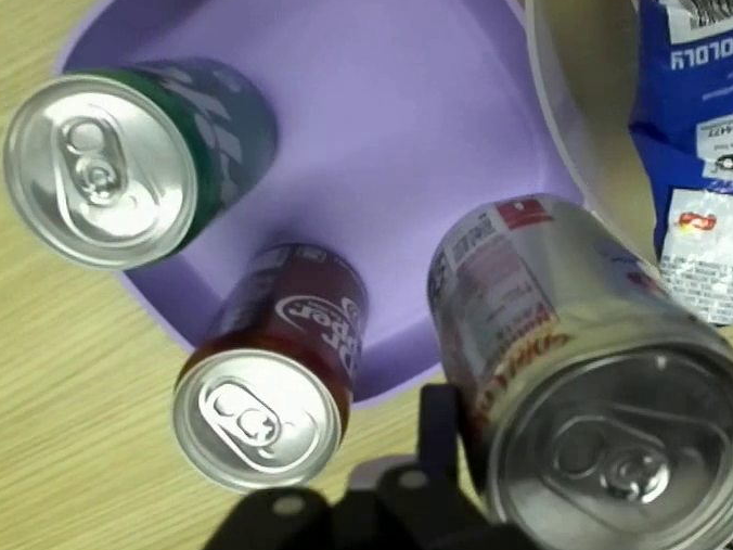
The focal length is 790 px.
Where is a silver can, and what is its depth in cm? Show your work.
Pixel: (137, 141)
Opposite edges: (127, 67), (155, 261)
Size in pixels = sqrt((155 - 127)**2 + (261 - 67)**2) = 196 px
Actual size ~ 5.3 cm
Distance = focal length * actual size / size in pixels = 790 * 5.3 / 196 = 21.4 cm
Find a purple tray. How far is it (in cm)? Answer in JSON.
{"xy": [373, 41], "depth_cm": 30.8}
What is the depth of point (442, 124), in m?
0.322
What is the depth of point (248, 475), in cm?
25.9
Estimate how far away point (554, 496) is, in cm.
14.5
